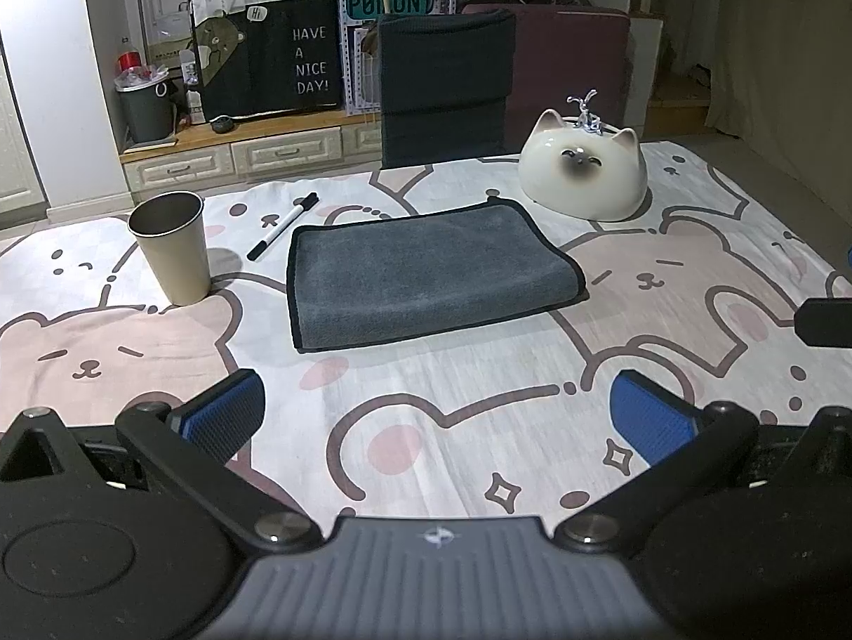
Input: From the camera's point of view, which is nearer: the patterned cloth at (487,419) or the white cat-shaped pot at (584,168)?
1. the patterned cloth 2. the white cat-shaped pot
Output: 1
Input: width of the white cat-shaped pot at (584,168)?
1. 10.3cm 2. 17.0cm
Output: 2
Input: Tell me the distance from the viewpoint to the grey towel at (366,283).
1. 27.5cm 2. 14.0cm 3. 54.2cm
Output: 3
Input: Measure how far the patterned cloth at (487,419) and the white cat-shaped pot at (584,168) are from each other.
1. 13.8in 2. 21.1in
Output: 1
